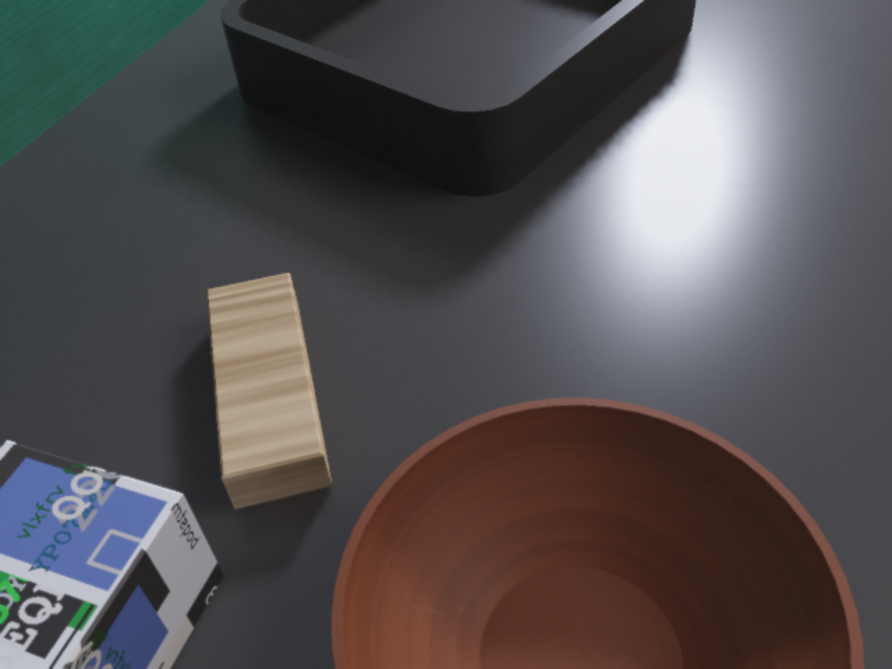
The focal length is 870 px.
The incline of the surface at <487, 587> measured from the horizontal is 35°.
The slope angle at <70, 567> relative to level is 0°.
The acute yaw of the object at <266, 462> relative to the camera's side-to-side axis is 76°.
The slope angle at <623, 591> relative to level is 0°.
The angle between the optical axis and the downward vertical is 44°.
